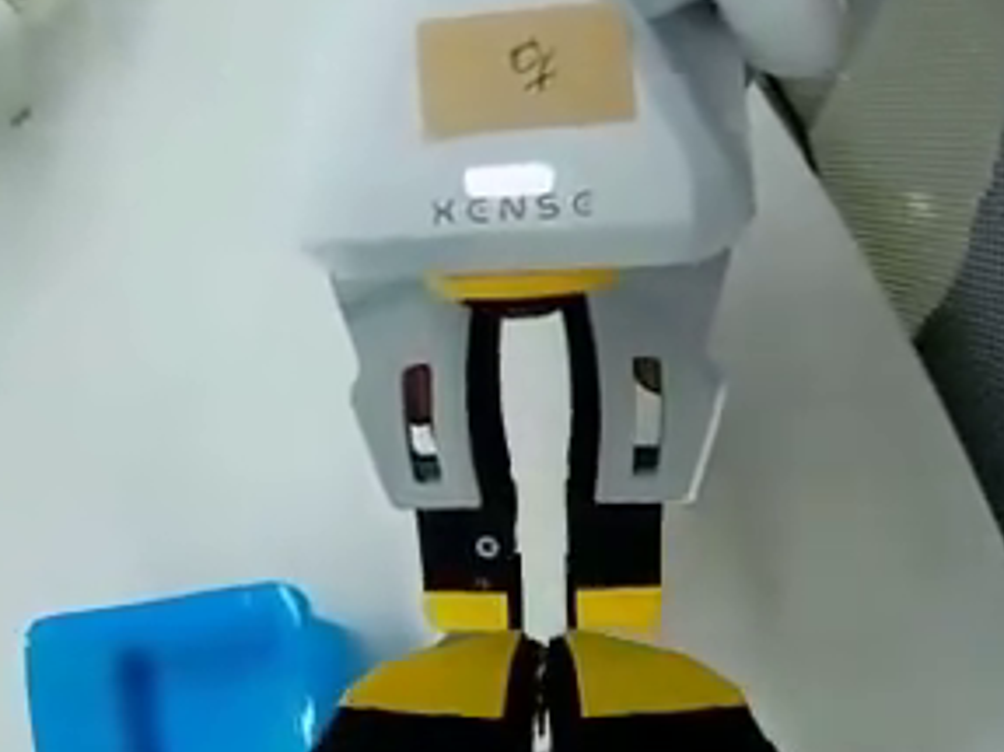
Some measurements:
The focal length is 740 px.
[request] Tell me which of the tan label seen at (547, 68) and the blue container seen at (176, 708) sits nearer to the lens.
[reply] The tan label.
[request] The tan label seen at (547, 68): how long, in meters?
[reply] 0.025 meters.
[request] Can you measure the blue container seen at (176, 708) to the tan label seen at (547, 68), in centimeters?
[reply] 27.9 centimeters.
